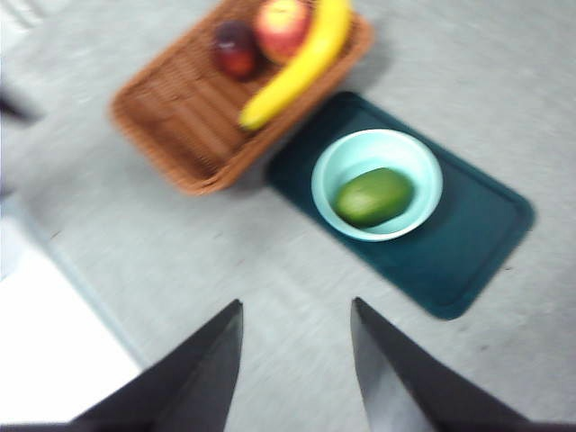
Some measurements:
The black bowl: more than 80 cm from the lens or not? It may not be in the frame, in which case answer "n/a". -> n/a
Find a bowl and give the pixel. It may not be in the frame, in which case answer "n/a". -> (x=335, y=176)
